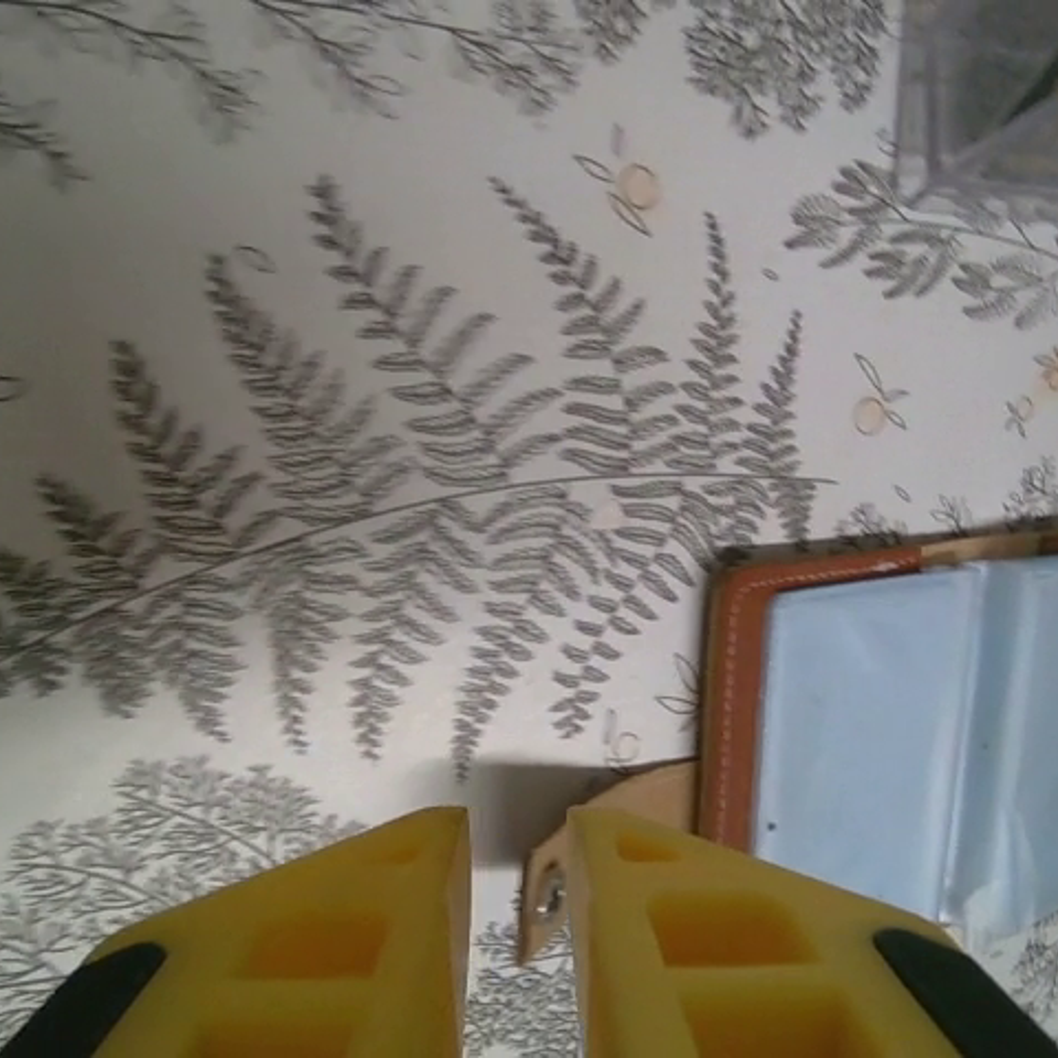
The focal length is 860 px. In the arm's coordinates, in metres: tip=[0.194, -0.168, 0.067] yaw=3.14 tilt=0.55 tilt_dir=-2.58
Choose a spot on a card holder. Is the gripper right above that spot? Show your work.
Card holder: pixel (929, 732)
Going straight down, the gripper lands at: (362, 688)
Gap right in the picture ≈ 0.126 m
Gap up in the picture ≈ -0.030 m
Picture right, in the arm's axes = (cos(yaw), sin(yaw)) = (cos(3.14), sin(3.14)) = (-1.000, 0.002)
Picture up, in the arm's axes = (-sin(yaw), cos(yaw)) = (-0.002, -1.000)
Move = gap right × picture right + gap up × picture up = 0.126 × (-1.000, 0.002) + (-0.030) × (-0.002, -1.000) = (-0.126, 0.030) m
Goal = tip + move = (0.194, -0.168) + (-0.126, 0.030) = (0.068, -0.138) m
Distance to move = √((-0.126)² + 0.030²) = 0.130 m
Lined up (within 0.02 m)? 0.130 ≥ 0.02, so no
